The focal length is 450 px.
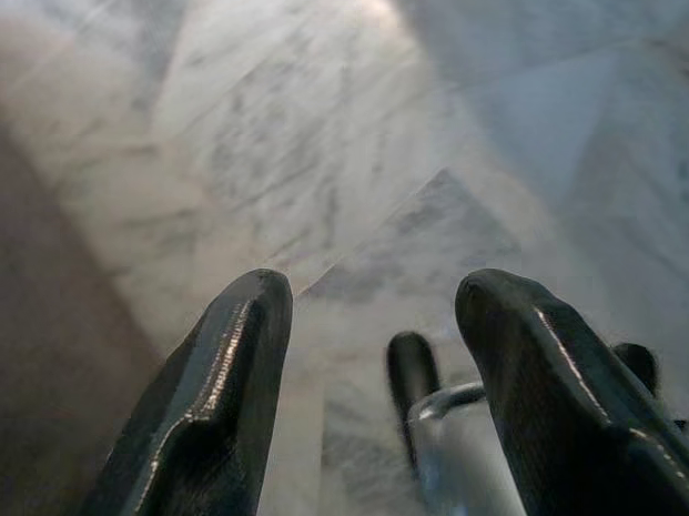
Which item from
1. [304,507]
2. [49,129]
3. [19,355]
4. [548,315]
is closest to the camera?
[548,315]

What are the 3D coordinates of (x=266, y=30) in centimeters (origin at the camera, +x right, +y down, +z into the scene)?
(-12.1, -35.6, 70.3)

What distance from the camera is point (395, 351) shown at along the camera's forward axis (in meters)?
0.643

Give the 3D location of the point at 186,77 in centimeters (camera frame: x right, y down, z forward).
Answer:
(-24.9, -28.6, 71.2)

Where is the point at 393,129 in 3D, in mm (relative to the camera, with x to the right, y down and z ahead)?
(74, -193, 676)

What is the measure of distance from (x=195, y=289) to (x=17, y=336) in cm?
37.3

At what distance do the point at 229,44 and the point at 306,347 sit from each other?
1.591 feet

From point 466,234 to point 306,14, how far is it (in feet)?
1.381

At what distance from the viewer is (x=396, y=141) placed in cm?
67.4

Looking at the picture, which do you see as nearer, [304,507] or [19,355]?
[19,355]

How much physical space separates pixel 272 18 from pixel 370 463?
0.687 m

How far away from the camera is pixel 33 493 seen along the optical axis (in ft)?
0.824

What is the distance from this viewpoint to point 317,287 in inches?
26.15

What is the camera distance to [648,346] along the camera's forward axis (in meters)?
0.623

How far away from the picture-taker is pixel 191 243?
27.32 inches

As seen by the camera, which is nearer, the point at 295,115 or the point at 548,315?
the point at 548,315

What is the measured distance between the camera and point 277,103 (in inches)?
27.25

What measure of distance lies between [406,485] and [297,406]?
0.618 feet

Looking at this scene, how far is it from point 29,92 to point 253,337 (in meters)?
0.971

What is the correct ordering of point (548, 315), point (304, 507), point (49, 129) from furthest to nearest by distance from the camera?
point (49, 129) → point (304, 507) → point (548, 315)

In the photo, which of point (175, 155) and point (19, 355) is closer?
point (19, 355)

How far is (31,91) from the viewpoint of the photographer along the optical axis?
0.807 metres

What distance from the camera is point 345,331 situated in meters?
0.656
